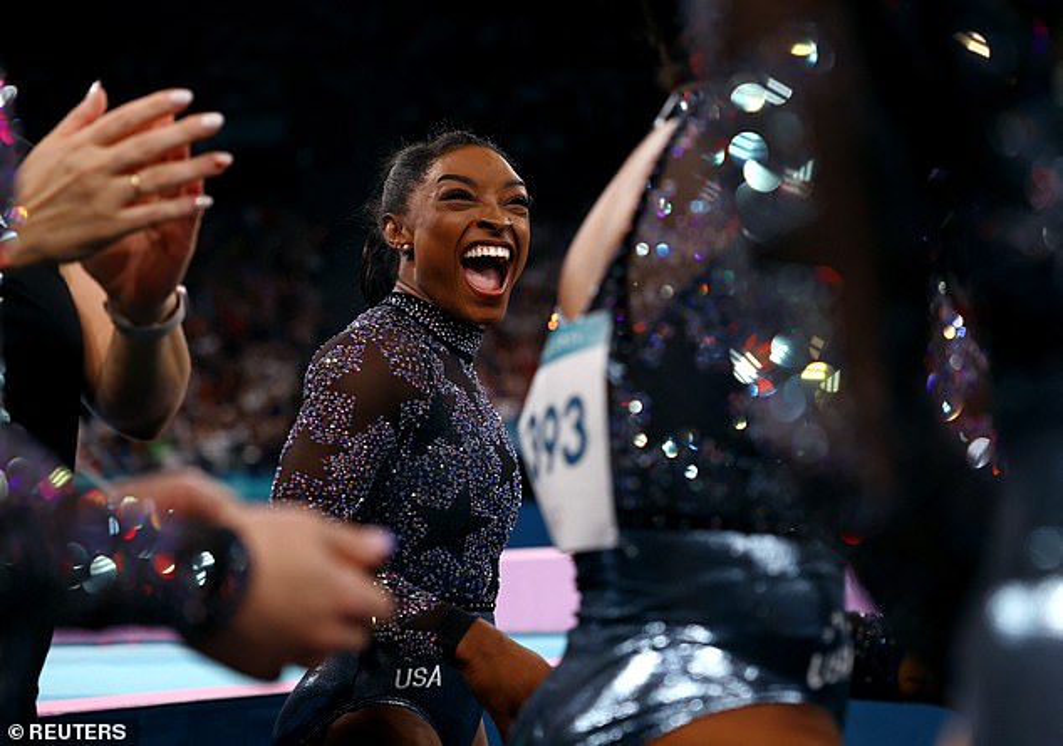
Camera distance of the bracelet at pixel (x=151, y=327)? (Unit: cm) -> 204.8 centimetres.
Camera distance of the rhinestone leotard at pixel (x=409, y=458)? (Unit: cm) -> 249.0 centimetres.
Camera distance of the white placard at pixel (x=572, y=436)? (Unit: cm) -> 181.1 centimetres.
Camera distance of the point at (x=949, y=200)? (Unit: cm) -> 151.9 centimetres.
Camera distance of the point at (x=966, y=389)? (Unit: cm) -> 177.7 centimetres.
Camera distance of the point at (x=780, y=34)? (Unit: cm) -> 156.6 centimetres.
